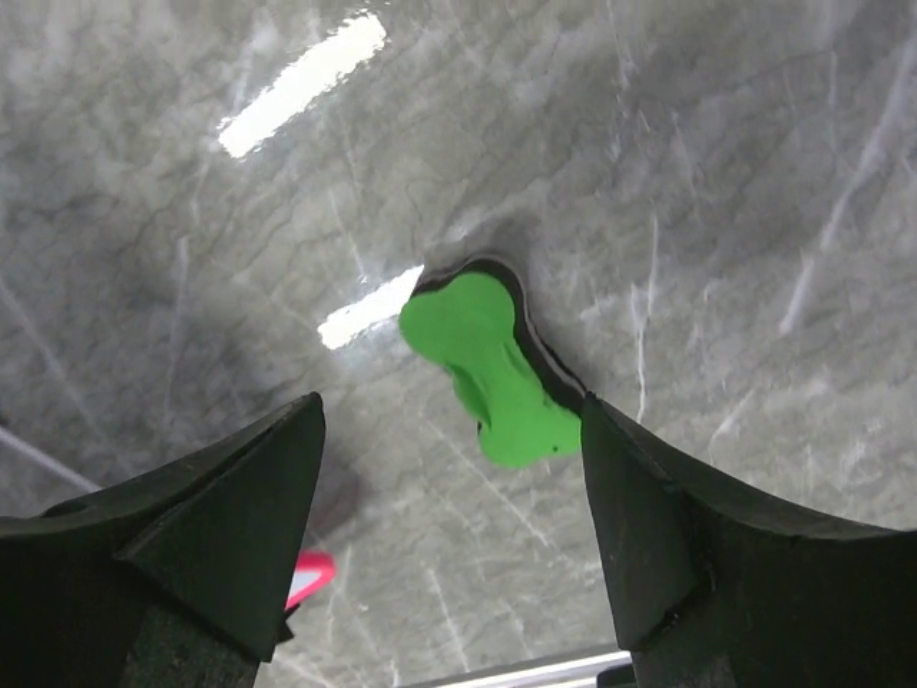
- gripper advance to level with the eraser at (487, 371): 2 cm.
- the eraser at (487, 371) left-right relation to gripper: Right.
